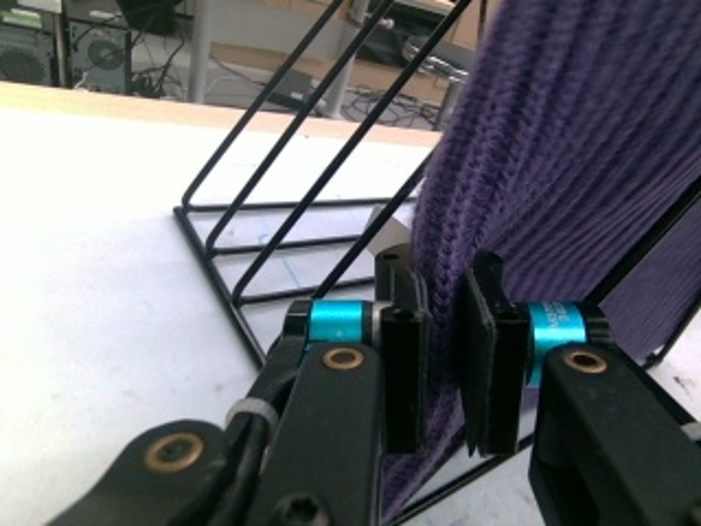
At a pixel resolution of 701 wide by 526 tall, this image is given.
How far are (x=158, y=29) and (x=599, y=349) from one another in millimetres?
2729

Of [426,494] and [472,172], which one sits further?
[426,494]

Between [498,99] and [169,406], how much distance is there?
5.00 inches

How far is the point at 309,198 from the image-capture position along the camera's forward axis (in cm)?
20.4

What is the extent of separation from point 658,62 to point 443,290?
5.5 centimetres

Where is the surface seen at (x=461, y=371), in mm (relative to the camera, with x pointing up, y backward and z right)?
(-22, -93, 22)

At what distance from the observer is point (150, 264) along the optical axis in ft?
0.633

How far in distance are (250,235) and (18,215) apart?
8.9 cm

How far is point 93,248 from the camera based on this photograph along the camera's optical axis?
0.625ft

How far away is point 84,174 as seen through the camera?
0.747 ft

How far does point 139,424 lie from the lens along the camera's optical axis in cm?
14.0

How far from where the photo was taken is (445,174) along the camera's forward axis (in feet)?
0.251

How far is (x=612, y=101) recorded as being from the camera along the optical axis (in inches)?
3.13

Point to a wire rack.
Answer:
(250,235)

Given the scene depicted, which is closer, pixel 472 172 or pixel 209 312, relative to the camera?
pixel 472 172

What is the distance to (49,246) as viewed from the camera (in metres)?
0.186

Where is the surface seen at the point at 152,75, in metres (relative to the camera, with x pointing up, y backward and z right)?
(0.741, -1.924, -0.778)
